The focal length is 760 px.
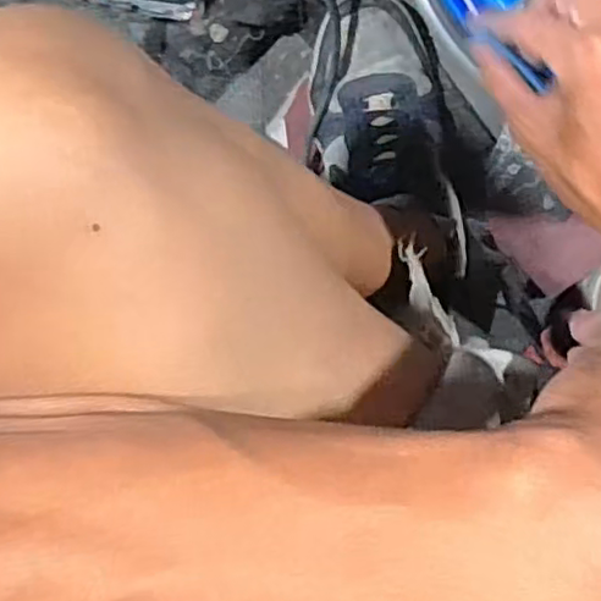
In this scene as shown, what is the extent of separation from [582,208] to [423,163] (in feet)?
0.66

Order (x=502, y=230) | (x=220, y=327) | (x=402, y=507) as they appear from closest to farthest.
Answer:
1. (x=402, y=507)
2. (x=220, y=327)
3. (x=502, y=230)

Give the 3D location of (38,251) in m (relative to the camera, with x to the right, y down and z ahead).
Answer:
(-0.068, -0.014, 0.210)

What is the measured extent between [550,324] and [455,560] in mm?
503

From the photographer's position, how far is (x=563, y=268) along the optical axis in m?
0.62

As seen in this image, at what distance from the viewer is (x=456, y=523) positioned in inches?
7.26

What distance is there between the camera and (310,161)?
62.2cm

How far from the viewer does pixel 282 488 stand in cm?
20.0

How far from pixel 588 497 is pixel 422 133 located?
0.40m

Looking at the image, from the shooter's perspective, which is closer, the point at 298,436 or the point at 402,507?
the point at 402,507

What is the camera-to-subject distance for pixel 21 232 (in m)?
0.21

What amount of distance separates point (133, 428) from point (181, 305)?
3.7cm

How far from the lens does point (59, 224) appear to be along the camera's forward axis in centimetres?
20.8

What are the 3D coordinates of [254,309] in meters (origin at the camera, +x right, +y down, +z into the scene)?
(-0.015, 0.002, 0.261)

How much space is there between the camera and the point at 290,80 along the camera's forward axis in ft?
2.06

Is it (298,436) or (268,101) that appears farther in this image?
(268,101)

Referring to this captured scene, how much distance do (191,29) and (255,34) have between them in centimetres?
5.7

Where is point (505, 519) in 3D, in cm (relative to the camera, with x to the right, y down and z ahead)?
(4.8, 5.0, 18.4)

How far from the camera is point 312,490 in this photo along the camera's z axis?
0.20 meters

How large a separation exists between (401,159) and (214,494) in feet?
1.24

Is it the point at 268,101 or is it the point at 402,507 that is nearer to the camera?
the point at 402,507

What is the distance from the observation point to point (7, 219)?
0.20 metres

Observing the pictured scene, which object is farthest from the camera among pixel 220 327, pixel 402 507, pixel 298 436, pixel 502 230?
pixel 502 230
